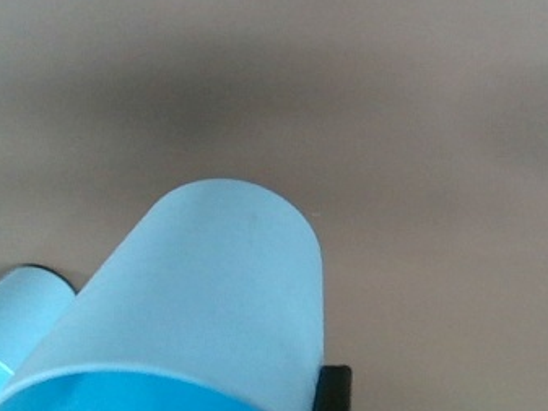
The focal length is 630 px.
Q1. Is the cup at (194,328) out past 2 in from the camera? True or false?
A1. True

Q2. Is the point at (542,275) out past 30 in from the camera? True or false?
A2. False

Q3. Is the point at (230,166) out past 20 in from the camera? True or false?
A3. False

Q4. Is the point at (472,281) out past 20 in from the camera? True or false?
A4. False

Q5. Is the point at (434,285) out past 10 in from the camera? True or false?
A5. True

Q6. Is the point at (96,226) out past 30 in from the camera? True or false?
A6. False

